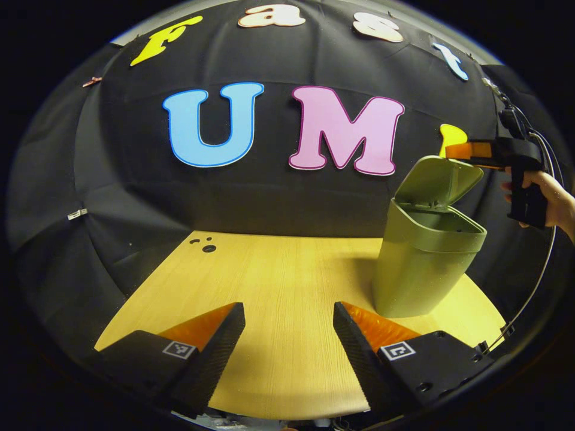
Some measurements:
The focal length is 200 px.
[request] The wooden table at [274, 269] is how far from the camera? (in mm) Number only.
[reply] 562
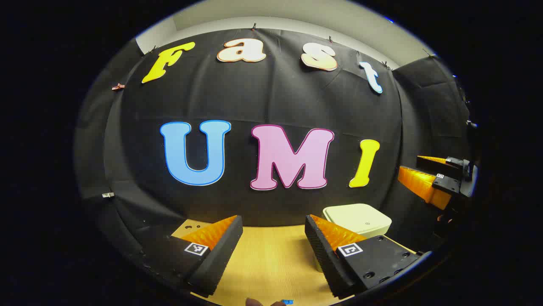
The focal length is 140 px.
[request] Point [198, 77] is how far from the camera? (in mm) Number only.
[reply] 424
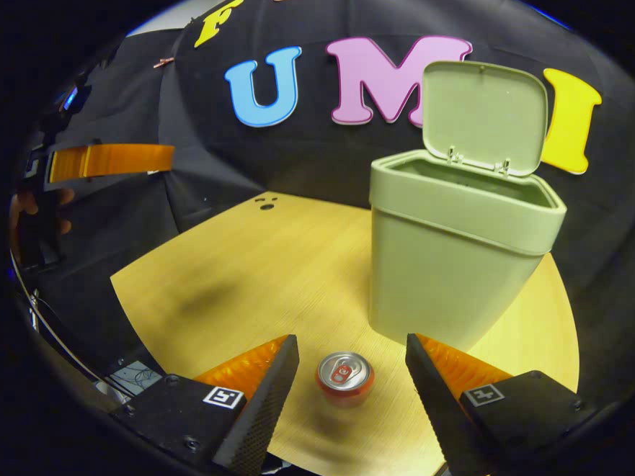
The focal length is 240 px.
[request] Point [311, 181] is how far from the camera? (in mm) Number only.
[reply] 769
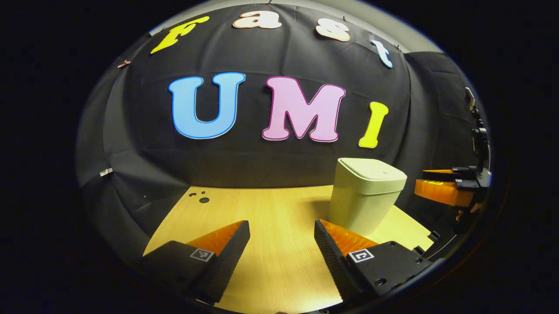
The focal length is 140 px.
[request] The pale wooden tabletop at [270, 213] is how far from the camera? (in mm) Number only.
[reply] 537
